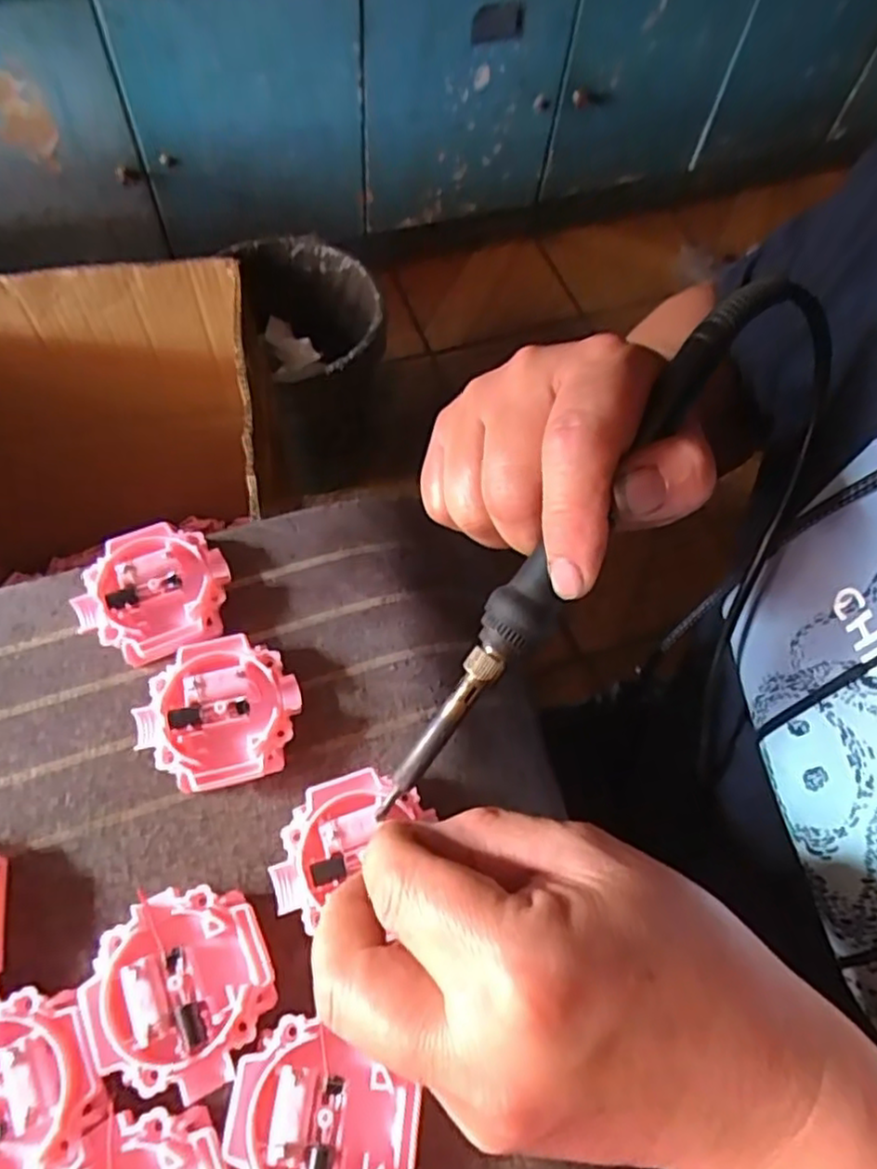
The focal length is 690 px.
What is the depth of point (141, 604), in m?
0.26
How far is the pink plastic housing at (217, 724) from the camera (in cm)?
24.7
